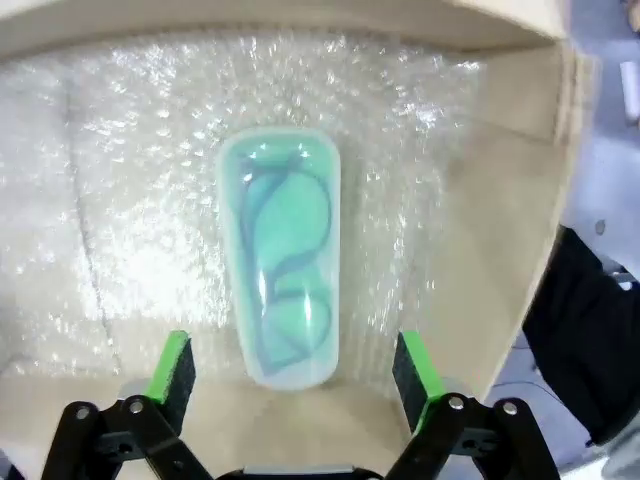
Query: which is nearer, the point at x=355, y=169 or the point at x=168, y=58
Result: point at x=168, y=58
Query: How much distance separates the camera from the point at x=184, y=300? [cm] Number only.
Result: 22.5
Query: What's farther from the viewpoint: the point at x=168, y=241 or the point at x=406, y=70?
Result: point at x=168, y=241
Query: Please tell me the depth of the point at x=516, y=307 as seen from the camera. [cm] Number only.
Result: 13.6
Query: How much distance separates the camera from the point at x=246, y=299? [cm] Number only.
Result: 20.0
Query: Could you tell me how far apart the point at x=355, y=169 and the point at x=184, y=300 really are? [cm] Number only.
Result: 13.7
